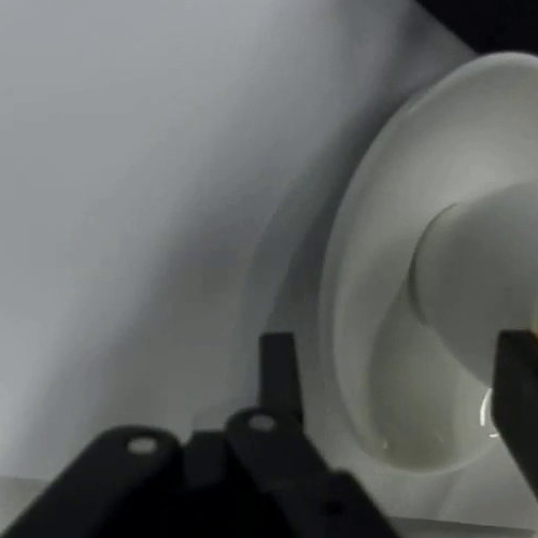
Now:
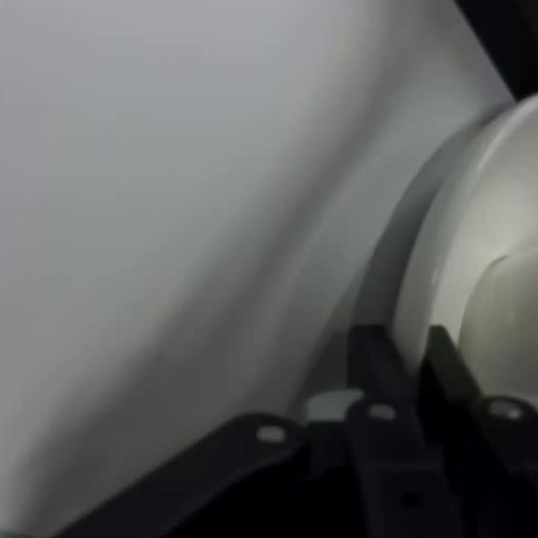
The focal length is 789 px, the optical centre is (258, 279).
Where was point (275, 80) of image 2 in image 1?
[249, 94]
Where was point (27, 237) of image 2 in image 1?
[61, 264]
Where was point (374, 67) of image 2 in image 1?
[343, 56]
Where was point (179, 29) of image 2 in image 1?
[156, 81]
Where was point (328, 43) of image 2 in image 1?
[294, 50]
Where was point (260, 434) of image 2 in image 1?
on the gripper
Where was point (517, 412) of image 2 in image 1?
on the gripper
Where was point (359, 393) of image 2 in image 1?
on the gripper
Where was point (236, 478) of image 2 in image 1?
on the gripper
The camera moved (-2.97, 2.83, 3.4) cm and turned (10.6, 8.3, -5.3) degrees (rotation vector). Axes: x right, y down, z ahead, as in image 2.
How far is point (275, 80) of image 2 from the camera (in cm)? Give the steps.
Match in image 1: (249, 94)
Lens distortion: small
Corrected for the turn = (249, 94) rotated by (-10.6, -8.3, 5.3) degrees = (146, 237)
Disparity in y = 237 - 80 = 157 px
Pixels from centre = 237 - 279 = -42 px
Depth = (focal length · move down - pixels from centre · move ahead) / disparity = (789 · 2.83 - (-42) · 3.4) / 157 = (2232.87 - (-142.8)) / 157 = 2375.67 / 157 = 15.1 cm
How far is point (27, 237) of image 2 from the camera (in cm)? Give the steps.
Match in image 1: (61, 264)
Lens distortion: small
Corrected for the turn = (61, 264) rotated by (-10.6, -8.3, 5.3) degrees = (-74, 389)
Disparity in y = 389 - 237 = 152 px
Pixels from centre = 389 - 279 = 110 px
Depth = (focal length · move down - pixels from centre · move ahead) / disparity = (789 · 2.83 - 110 · 3.4) / 152 = (2232.87 - 374) / 152 = 1858.87 / 152 = 12.2 cm
